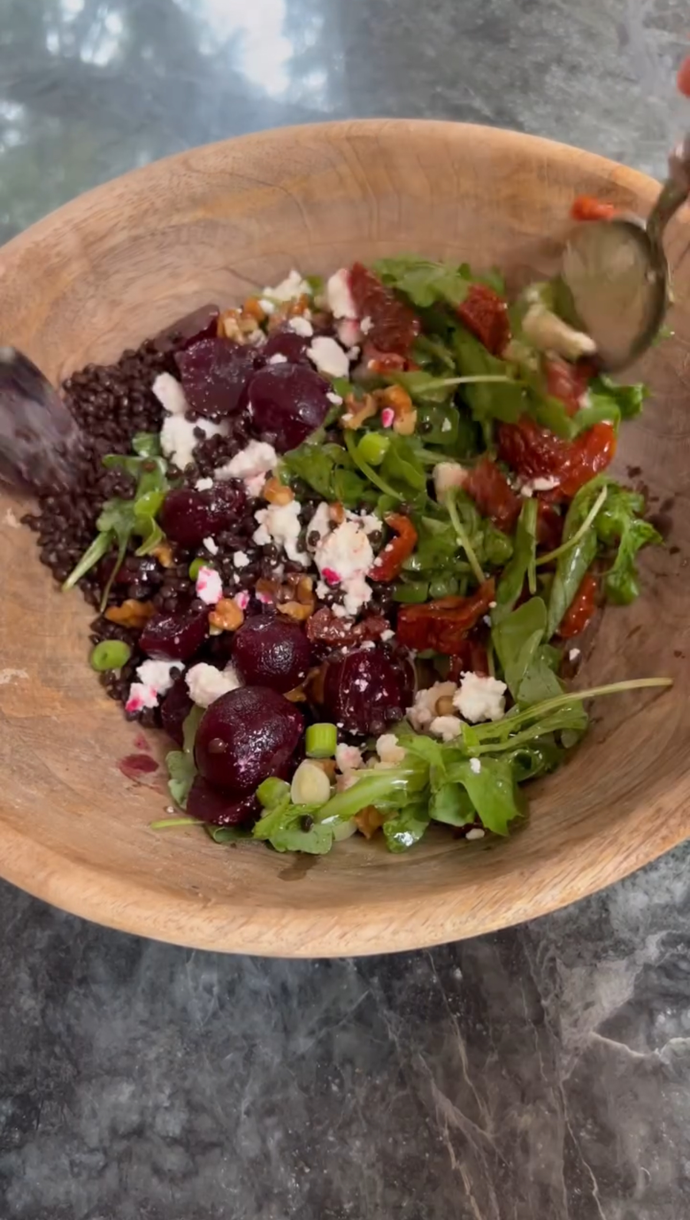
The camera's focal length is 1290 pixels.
The salad in bowl has a width of 0.25 m.
The sliced red beet at <247, 740> has a width of 0.04 m.
The distance separating the salad in bowl at <352, 548> and the red dried tomato at <556, 453> is roughly 0.09 m.
The estimate for the length of the red dried tomato at <556, 453> is 0.04 m.
The camera sees the red dried tomato at <556, 453> at a depth of 0.50 m.
